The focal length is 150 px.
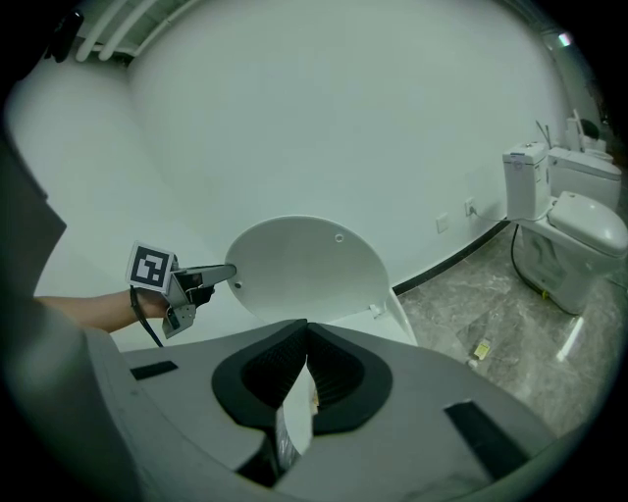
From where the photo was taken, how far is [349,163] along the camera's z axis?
1.881ft

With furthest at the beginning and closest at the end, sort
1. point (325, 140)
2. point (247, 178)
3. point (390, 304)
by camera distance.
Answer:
point (247, 178) > point (325, 140) > point (390, 304)

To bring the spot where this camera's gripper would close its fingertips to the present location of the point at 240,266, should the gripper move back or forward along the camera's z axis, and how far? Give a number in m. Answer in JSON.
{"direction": "forward", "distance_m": 0.184}

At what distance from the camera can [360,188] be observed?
2.017ft

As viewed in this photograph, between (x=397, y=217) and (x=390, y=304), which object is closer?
(x=390, y=304)

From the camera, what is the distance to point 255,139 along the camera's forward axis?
1.787 feet

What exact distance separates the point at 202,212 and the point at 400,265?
113.7 centimetres

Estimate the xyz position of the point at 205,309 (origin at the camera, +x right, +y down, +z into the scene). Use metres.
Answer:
(-0.515, 0.290, 0.599)

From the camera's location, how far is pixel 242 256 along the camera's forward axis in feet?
0.916

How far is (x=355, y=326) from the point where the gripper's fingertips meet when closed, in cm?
34.4

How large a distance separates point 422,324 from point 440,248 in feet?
1.431

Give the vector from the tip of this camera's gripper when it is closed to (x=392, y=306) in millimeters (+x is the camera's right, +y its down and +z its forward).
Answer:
(236, 108, 267)

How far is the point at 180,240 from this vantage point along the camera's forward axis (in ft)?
1.991

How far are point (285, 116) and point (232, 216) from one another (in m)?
0.533

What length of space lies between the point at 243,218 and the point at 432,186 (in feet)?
3.119

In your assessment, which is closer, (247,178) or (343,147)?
(343,147)

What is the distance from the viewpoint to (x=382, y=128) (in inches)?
19.57

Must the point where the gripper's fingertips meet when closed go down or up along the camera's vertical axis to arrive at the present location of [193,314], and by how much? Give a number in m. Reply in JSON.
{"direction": "down", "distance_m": 0.060}

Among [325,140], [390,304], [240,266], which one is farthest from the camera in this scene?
[325,140]

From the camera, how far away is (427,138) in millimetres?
485

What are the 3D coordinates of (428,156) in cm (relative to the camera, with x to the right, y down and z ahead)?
(54.5, -43.8, 51.8)

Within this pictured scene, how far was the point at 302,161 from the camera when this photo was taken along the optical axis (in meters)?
0.582

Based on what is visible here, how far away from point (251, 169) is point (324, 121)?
38.1cm

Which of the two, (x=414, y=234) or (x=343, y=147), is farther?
(x=414, y=234)

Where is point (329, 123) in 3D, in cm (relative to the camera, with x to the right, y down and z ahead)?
(7.2, -53.2, 50.7)

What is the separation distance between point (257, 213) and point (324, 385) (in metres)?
0.718

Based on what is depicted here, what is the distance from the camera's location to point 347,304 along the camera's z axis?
1.225ft
